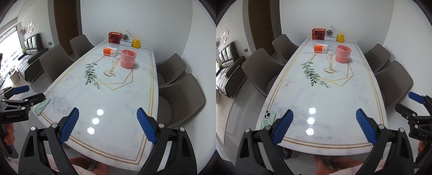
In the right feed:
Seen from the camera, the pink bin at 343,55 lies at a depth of 64 centimetres.
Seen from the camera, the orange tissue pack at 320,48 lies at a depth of 76 centimetres.
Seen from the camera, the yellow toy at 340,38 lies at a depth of 103 centimetres.
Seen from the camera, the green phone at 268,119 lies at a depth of 35 centimetres.
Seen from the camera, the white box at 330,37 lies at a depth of 102 centimetres.
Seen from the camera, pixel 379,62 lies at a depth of 93 centimetres.
